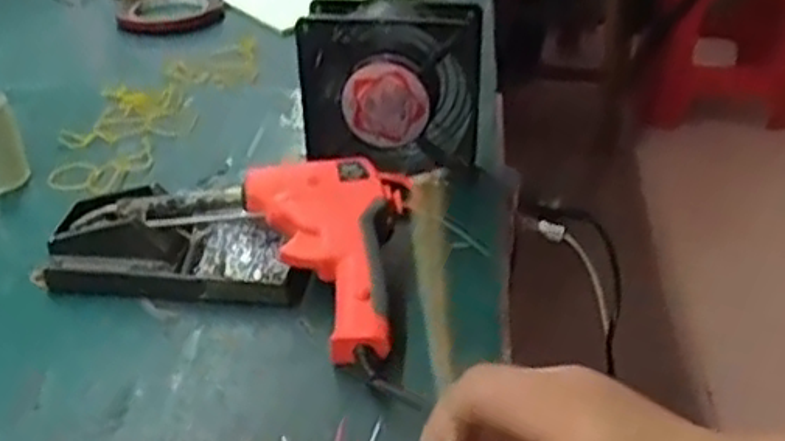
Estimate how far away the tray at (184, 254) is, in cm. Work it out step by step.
Opposite edges: (34, 273), (305, 290)
Physical size ≈ 17.1 cm
Size in the image = sqrt((305 - 34)^2 + (290 - 273)^2) = 272 px
Focal length ≈ 900 px
Distance from the camera = focal length * physical size / size in the image = 900 * 17.1 / 272 = 56.6 cm
